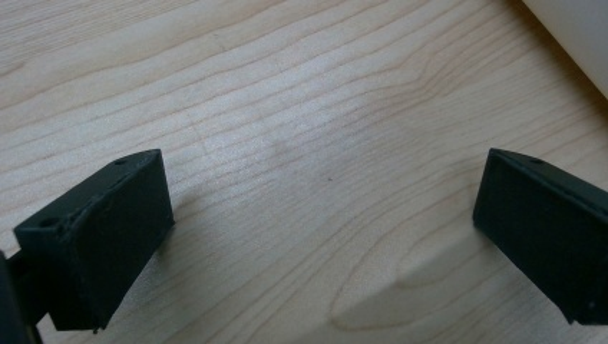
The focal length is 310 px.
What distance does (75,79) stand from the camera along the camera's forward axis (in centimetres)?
11.4

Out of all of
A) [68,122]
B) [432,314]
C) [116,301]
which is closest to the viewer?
[116,301]

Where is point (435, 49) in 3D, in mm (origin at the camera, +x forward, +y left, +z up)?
(122, -53, 48)

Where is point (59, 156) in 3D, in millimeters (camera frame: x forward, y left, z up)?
(103, 81, 5)

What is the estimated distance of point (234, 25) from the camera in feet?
0.41

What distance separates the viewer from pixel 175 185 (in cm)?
9.9

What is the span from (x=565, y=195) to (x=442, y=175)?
0.04m

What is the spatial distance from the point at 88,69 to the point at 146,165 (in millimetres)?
70

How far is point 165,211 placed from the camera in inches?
3.32

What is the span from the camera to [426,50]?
122mm

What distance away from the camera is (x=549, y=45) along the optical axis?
4.90 inches

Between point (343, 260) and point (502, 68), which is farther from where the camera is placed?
point (502, 68)

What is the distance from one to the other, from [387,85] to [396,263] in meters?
0.06

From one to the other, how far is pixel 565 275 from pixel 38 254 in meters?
0.10

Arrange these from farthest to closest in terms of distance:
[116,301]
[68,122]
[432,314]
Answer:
[68,122], [432,314], [116,301]

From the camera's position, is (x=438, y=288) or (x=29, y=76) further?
(x=29, y=76)

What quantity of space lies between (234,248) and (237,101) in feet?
0.17

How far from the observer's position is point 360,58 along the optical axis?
0.12m

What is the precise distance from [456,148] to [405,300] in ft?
0.18

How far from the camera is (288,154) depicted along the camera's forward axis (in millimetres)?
104

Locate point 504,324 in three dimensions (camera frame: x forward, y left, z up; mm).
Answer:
(85, -56, -42)

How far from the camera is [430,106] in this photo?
112 mm

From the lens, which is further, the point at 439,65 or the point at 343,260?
the point at 439,65
